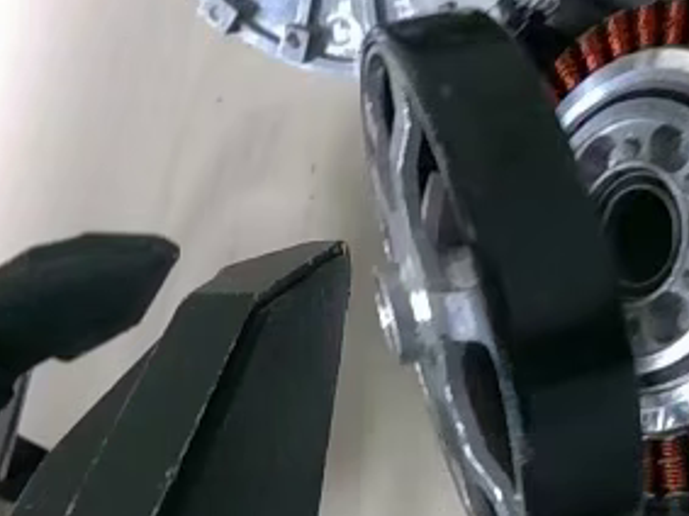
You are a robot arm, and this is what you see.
Q: The surface at (205, 93) and the surface at (64, 300): which one is nearer to the camera? Format: JSON
A: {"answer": "surface at (64, 300)"}
Q: what depth is the surface at (295, 478) at
[cm] A rough figure will do. Format: JSON
A: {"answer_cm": 9}
Q: Does the camera see the surface at (510, 137) at a greater distance than the surface at (130, 453)? Format: JSON
A: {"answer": true}
Q: Estimate, in the real 3D scene, the distance from the surface at (205, 93) to the surface at (510, 137). [cm] A rough figure will do. Format: JSON
A: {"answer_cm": 26}
